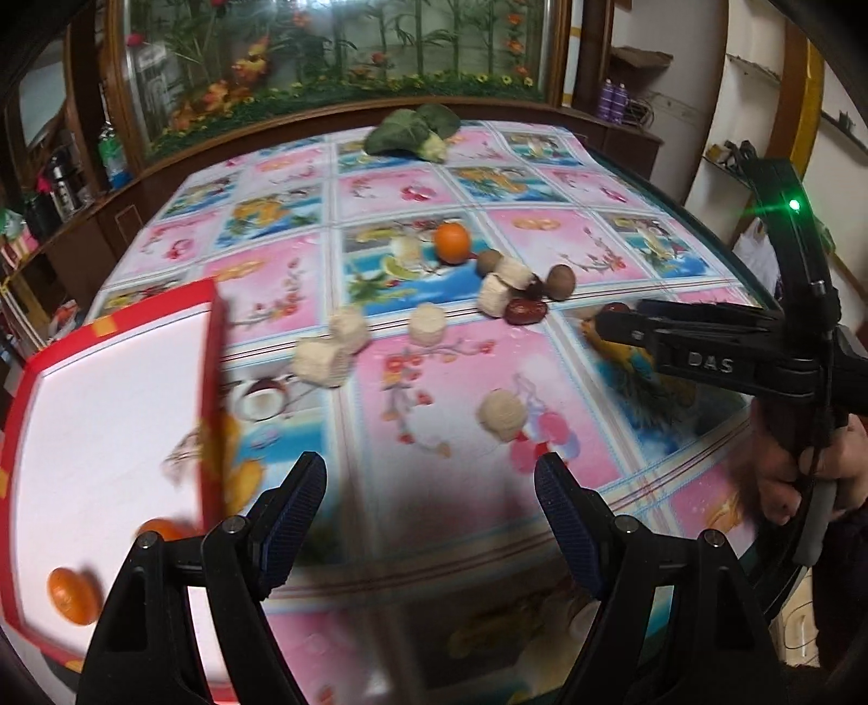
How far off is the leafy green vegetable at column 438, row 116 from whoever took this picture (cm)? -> Close to 39.1 cm.
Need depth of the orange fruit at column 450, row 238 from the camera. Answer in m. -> It's about 0.234 m away.
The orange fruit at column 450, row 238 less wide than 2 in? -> Yes
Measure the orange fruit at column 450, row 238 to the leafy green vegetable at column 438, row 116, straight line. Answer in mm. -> They're about 316 mm apart.
